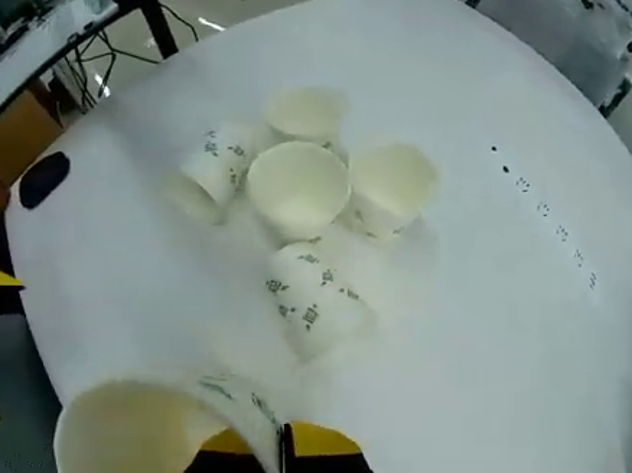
Give the depth of the spot at (103, 289) relative to the camera. In mm, please. Tell me briefly. -> The camera is 258 millimetres from the spot at (103, 289).
How much deeper does the spot at (132, 117) sit in the image than the spot at (299, 341), in mm? Tell me briefly. -> Something like 159 millimetres.
Estimate the distance that separates the spot at (156, 206) and the spot at (322, 150). In mm, please. Tell me briefly. -> Somewhere around 193 millimetres.
Of the spot at (322, 150) and the spot at (312, 38), which sits deeper in the scene? Tell me briefly. -> The spot at (312, 38) is further away.
what depth is the spot at (224, 121) at
In mm, please. Tell me briefly. -> Around 349 millimetres.
Distance between the spot at (103, 289) and the spot at (299, 341) please
In mm, please. Tell me briefly. -> It comes to 220 millimetres.
Estimate how far from the lens the spot at (156, 206) is. In mm, please. Tell me briefly. -> I'd say 297 millimetres.
Kindly provide the distance between the spot at (132, 117) and the spot at (224, 121). In mm, please. Tell me briefly. -> ~151 millimetres
